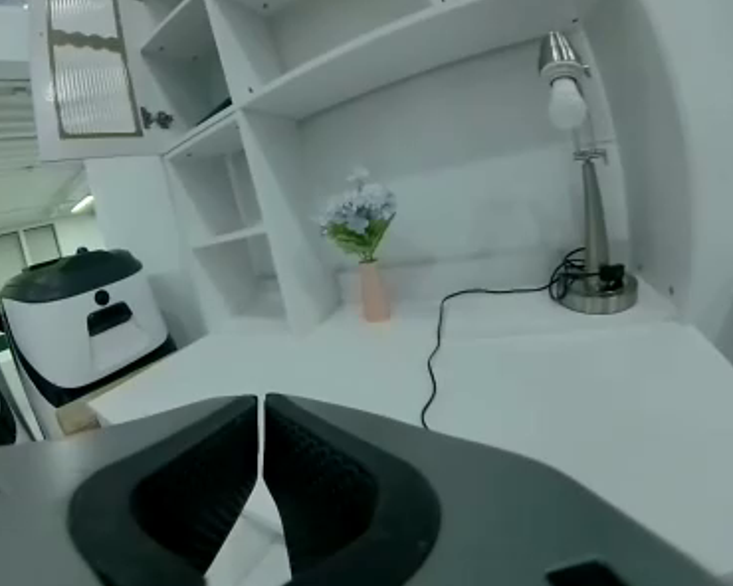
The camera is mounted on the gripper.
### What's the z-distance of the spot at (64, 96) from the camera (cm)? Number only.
32.0

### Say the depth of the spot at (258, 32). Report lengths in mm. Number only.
530

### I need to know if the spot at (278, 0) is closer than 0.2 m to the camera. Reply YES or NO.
NO

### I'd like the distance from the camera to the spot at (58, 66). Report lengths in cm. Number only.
29.0

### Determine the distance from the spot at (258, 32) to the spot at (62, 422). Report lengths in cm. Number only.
108.8

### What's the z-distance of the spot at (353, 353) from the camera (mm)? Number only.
549

